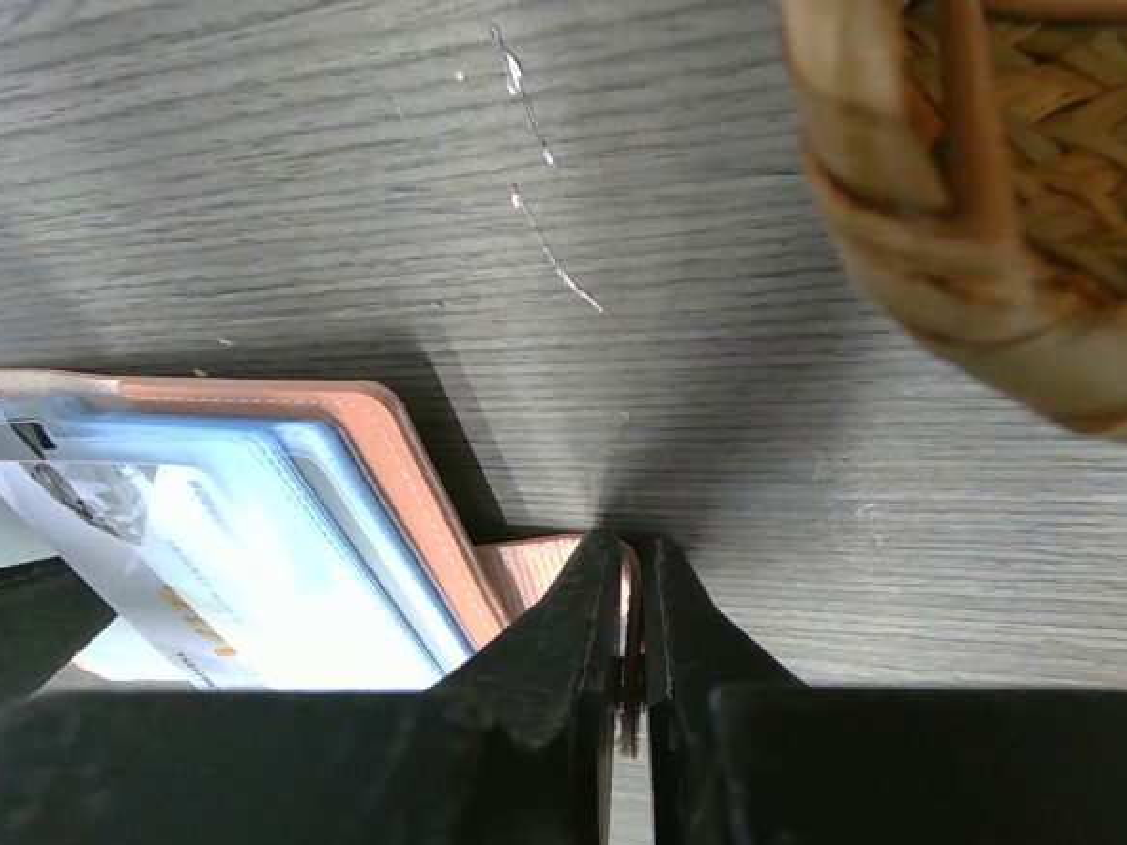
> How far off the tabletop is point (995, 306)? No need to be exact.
It's 6 centimetres up.
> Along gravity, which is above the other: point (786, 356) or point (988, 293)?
Point (988, 293) is higher.
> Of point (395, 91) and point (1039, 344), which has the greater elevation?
It's point (1039, 344).
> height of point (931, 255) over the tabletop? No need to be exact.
It's 6 centimetres up.
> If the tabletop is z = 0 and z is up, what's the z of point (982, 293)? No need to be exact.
Its height is 6 centimetres.
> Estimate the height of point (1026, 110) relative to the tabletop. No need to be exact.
Its height is 2 centimetres.
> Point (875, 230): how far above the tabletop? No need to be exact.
Its height is 6 centimetres.
